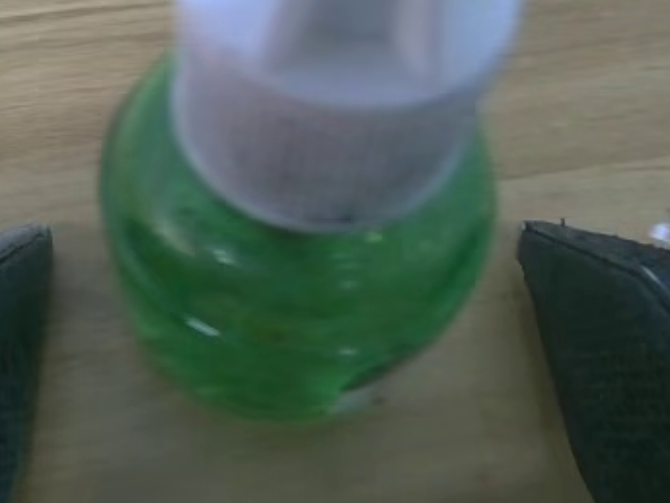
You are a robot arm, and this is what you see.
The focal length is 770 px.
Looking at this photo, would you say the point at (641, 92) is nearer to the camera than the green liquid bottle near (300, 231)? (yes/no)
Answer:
no
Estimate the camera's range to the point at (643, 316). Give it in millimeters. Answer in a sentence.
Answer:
Seen from the camera, the point at (643, 316) lies at a depth of 76 mm.
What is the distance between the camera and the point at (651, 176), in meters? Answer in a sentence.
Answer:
Seen from the camera, the point at (651, 176) lies at a depth of 0.123 m.
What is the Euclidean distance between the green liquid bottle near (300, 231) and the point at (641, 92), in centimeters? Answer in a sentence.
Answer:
Measured point to point, the green liquid bottle near (300, 231) and the point at (641, 92) are 8.3 cm apart.
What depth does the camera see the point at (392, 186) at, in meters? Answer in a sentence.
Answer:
The point at (392, 186) sits 0.072 m from the camera.
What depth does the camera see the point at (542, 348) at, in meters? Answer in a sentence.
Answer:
Measured from the camera, the point at (542, 348) is 0.103 m away.
